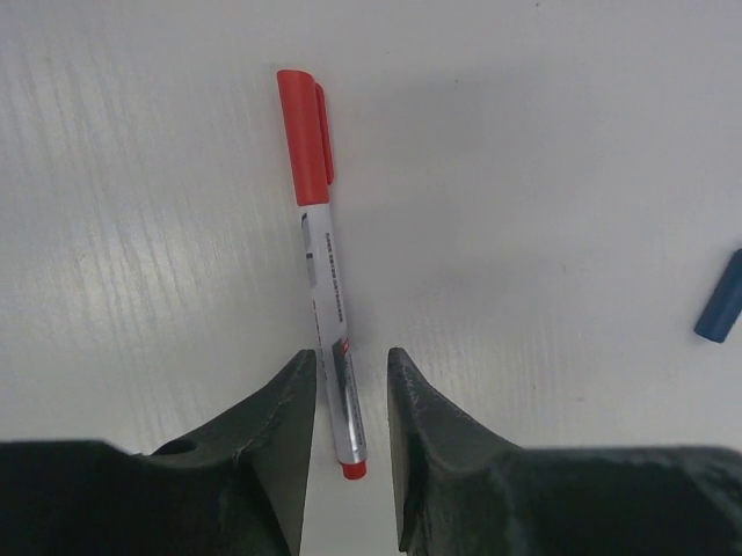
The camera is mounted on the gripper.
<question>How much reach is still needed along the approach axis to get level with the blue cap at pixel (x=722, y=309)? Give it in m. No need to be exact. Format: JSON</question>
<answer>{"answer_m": 0.04}</answer>
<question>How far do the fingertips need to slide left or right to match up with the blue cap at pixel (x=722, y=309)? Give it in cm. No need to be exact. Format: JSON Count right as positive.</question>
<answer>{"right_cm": 15}</answer>
